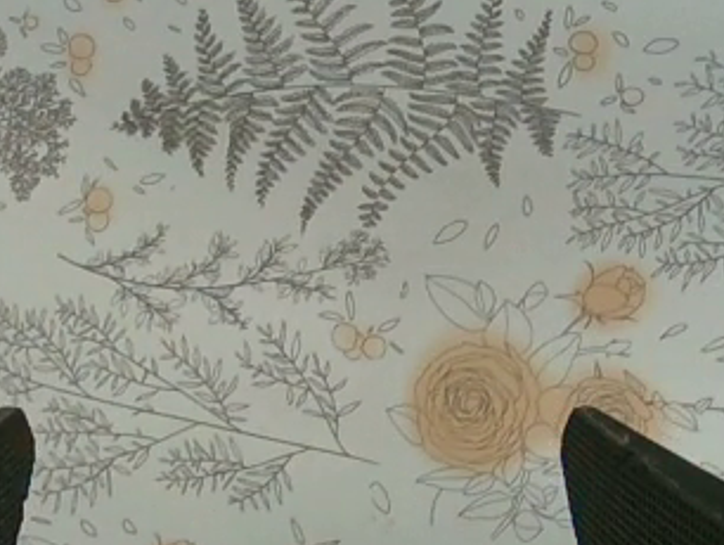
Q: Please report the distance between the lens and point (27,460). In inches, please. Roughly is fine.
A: 6 inches
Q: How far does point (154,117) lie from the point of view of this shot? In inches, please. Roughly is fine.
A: 13 inches
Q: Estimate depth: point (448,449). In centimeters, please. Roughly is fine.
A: 30 centimeters
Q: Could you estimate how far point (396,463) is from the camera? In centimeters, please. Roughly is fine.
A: 31 centimeters
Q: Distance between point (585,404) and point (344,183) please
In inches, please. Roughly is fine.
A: 4 inches
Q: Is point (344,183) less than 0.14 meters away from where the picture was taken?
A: no
